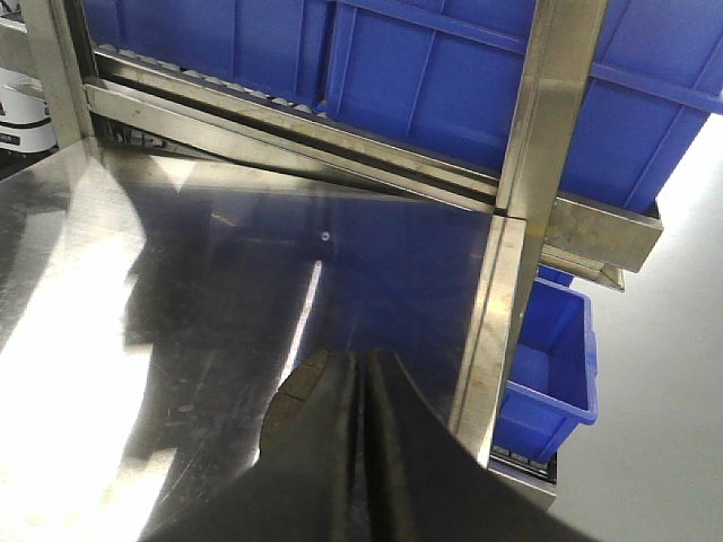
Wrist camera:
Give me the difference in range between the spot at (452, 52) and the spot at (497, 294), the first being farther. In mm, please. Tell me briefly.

I'd say 133 millimetres.

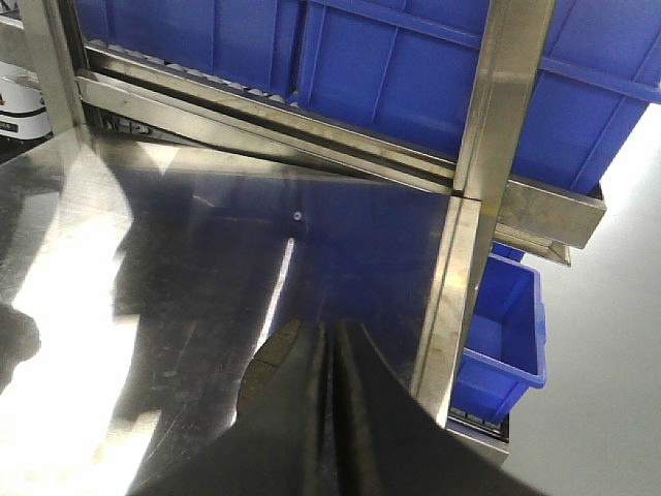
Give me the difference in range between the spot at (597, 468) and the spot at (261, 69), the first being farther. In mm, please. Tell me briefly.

I'd say 422 millimetres.

